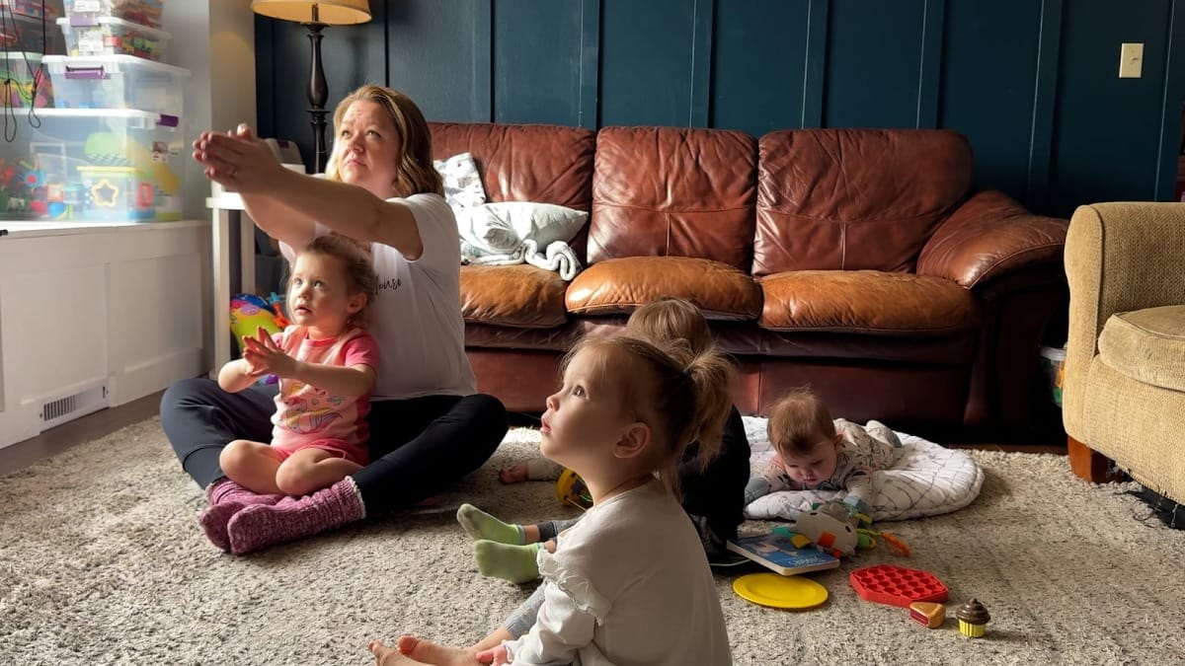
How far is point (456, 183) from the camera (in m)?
3.62
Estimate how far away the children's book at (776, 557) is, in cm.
186.1
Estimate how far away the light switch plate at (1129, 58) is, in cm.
383.8
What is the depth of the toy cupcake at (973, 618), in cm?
159.8
